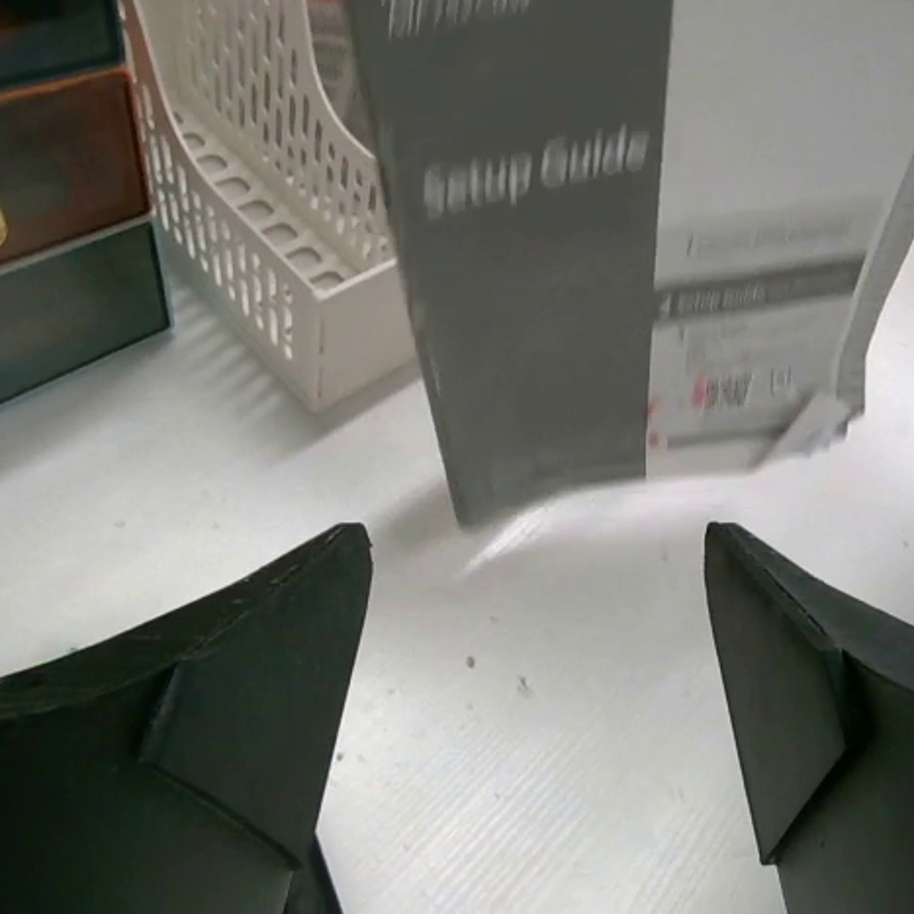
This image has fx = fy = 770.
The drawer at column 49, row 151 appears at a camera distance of 28.6 cm.
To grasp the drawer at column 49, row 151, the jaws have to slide left.
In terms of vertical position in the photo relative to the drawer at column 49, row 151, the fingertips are further down.
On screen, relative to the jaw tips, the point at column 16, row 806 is lower.
